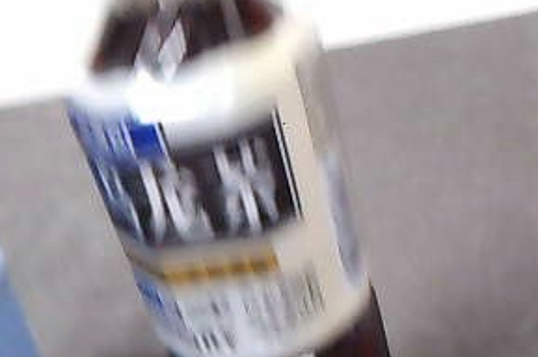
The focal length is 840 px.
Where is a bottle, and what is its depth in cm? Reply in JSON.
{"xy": [198, 112], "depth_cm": 17.5}
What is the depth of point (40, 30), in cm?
73.0
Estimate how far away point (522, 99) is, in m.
0.545
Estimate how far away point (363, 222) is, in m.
0.455
